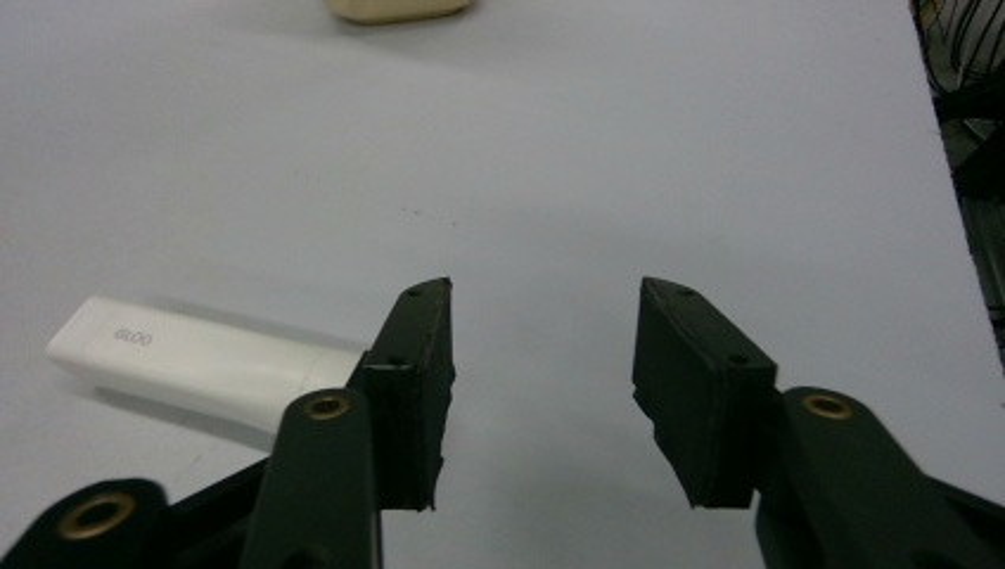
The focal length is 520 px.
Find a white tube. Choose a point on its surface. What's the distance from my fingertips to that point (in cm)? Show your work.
Where the fingertips would meet: at (542, 314), depth ≈ 11.2 cm
White tube: at (228, 373), depth ≈ 12.8 cm
Forward = object depth - fingertip depth = 12.8 - 11.2 = 1.6 cm
Right of the fingertips ≈ -7.7 cm
Down from the fingertips ≈ 1.6 cm
Total distance = √(forward² + right² + down²) = √(1.6² + (-7.7)² + 1.6²) = 8.0 cm
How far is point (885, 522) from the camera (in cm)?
4.9
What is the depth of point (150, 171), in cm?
19.4
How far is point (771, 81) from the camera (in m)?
0.230
